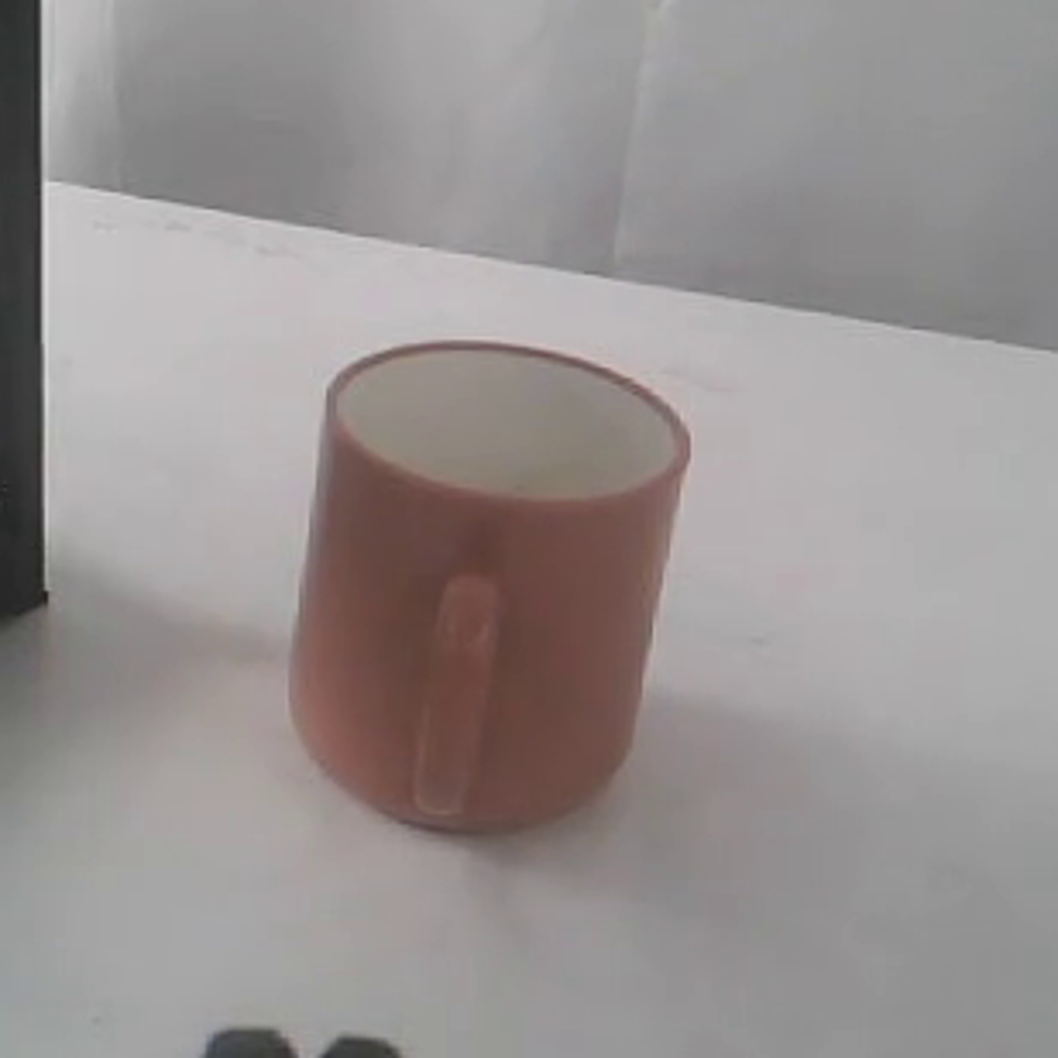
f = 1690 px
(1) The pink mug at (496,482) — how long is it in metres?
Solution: About 0.115 m.
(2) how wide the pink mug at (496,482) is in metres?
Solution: About 0.080 m.
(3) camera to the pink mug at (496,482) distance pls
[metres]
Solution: About 0.359 m.
